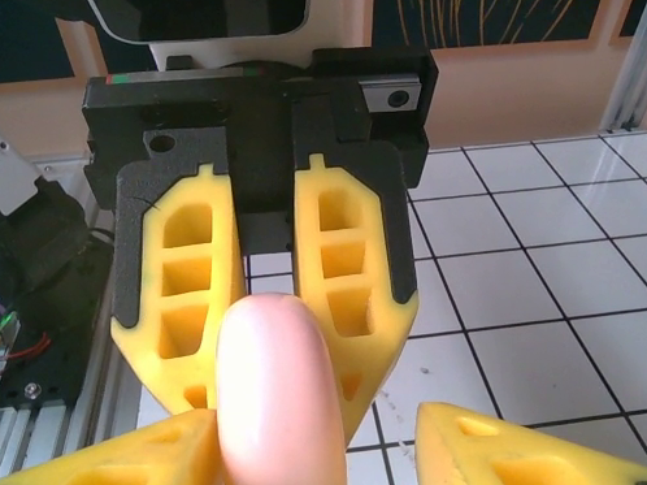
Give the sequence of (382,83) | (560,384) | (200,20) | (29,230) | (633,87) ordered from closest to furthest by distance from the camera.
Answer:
(200,20) < (382,83) < (29,230) < (560,384) < (633,87)

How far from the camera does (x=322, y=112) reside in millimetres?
128

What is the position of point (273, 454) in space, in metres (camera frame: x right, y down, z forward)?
(-0.008, 0.032, 0.076)

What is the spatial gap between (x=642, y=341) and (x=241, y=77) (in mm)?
484

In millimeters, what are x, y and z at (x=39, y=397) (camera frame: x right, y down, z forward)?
(-243, 132, 428)

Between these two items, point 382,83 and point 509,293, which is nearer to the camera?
point 382,83

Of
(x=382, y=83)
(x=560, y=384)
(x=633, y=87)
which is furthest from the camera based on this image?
(x=633, y=87)

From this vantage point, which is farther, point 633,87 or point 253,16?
point 633,87

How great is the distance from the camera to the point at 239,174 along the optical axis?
13.6 cm

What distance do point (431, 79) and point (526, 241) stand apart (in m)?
0.478

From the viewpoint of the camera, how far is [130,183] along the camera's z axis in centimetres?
11.5

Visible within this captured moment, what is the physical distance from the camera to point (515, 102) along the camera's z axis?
30.30 inches

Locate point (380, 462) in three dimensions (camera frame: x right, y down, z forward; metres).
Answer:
(0.043, 0.169, 0.395)

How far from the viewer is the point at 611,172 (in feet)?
2.200

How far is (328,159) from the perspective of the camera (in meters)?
0.121

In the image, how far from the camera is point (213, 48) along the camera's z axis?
13.5 cm

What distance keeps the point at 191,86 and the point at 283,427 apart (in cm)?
8.9

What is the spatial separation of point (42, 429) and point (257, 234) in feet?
1.238

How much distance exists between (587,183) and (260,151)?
2.057 feet

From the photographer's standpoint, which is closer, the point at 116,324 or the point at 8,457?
the point at 116,324

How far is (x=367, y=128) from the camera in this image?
0.126m

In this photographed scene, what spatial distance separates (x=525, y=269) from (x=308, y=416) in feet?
1.680

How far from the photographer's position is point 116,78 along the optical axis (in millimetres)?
132
